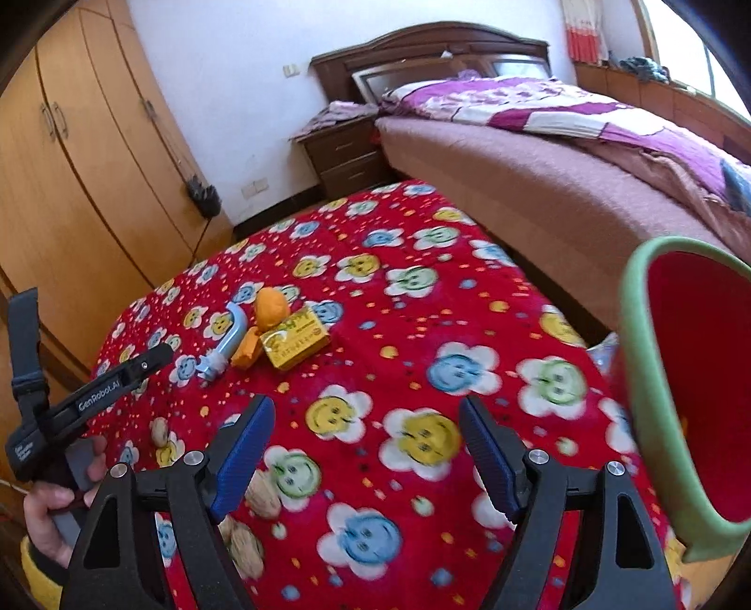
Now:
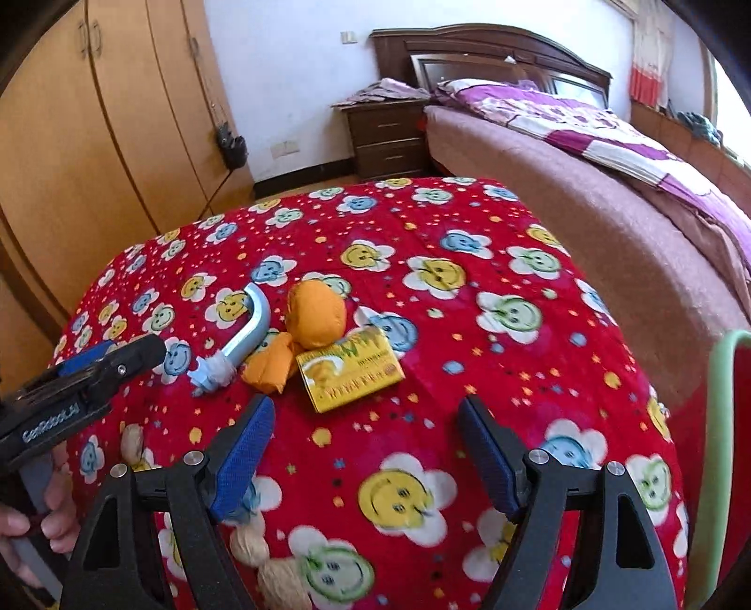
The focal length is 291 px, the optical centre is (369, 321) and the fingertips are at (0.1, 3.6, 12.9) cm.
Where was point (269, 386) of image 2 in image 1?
[245, 358]
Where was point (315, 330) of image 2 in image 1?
[264, 315]
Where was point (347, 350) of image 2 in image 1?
[288, 325]
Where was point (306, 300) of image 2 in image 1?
[259, 299]
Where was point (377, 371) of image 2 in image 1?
[308, 334]
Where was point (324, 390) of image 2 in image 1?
[277, 353]
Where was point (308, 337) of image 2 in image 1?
[263, 321]
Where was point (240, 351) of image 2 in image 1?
[229, 348]
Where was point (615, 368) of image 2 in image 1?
[503, 297]
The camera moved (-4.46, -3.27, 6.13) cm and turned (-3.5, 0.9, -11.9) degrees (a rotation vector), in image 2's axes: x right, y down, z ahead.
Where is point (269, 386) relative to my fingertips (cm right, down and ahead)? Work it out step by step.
Match in image 1: (245, 358)
Lens distortion: small
Corrected for the turn = (245, 358) rotated by (3.5, -0.9, 11.9) degrees = (237, 314)
Shift in y = 314 - 386 = -72 px
Pixels from centre = 314 - 321 = -7 px
Depth = (focal length × move down - pixels from centre × move ahead) / shift = (291 × (-3.27) - (-7) × 6.13) / (-72) = (-951.57 - (-42.91)) / (-72) = -908.66 / (-72) = 12.6 cm
Right of the camera ≈ -4.6 cm
Down from the camera ≈ 3.0 cm
Offset = (right, down, depth) - fingertips = (-4.6, 3.0, 12.6) - (0.1, 3.6, 12.9) = (-4.7, -0.6, -0.3) cm
Between the fingers? maybe
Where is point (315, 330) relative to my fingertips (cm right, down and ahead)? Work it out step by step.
Match in image 1: (264, 315)
Lens distortion: small
Corrected for the turn = (264, 315) rotated by (3.5, -0.9, 11.9) degrees = (264, 275)
Shift in y = 275 - 330 = -55 px
Pixels from centre = 275 - 321 = -46 px
Depth = (focal length × move down - pixels from centre × move ahead) / shift = (291 × (-3.27) - (-46) × 6.13) / (-55) = (-951.57 - (-281.98)) / (-55) = -669.59 / (-55) = 12.2 cm
Right of the camera = (x - centre x) × depth / focal length = (315 - 369) × 12.2 / 291 = -2.3 cm
Down from the camera = (y - centre y) × depth / focal length = (330 - 321) × 12.2 / 291 = 0.4 cm
Offset = (right, down, depth) - fingertips = (-2.3, 0.4, 12.2) - (0.1, 3.6, 12.9) = (-2.4, -3.2, -0.7) cm
Between the fingers? no
